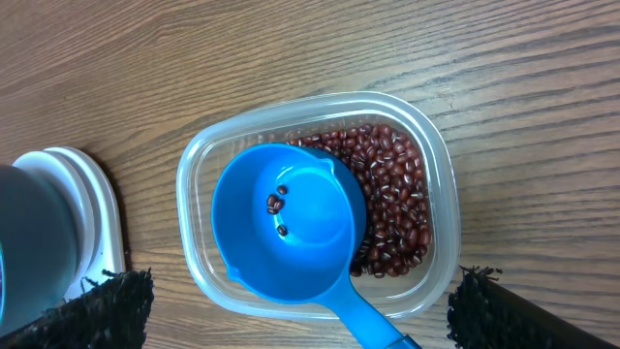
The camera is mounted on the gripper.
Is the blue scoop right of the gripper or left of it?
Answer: Left.
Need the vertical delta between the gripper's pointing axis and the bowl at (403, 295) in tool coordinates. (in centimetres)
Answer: 5.0 centimeters down.
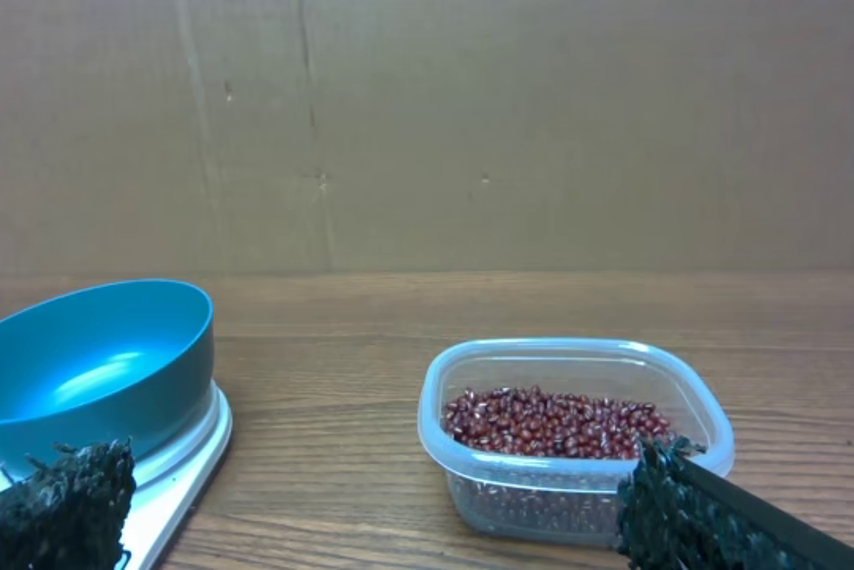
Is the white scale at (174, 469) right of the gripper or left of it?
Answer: Left.
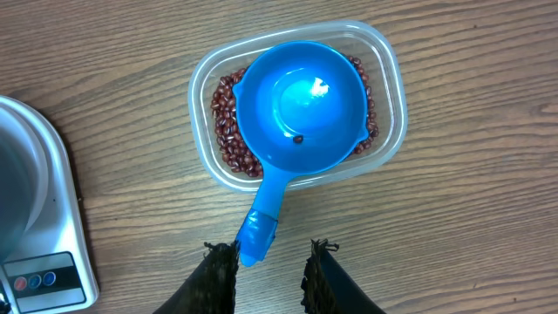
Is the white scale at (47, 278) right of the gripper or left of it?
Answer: Left.
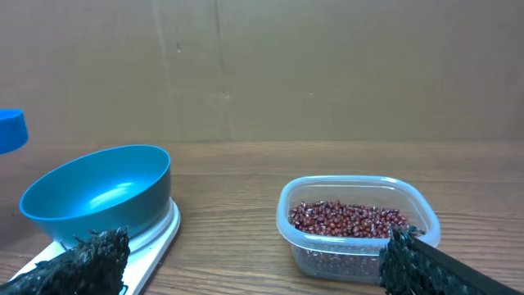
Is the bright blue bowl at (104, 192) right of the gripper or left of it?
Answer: Left.
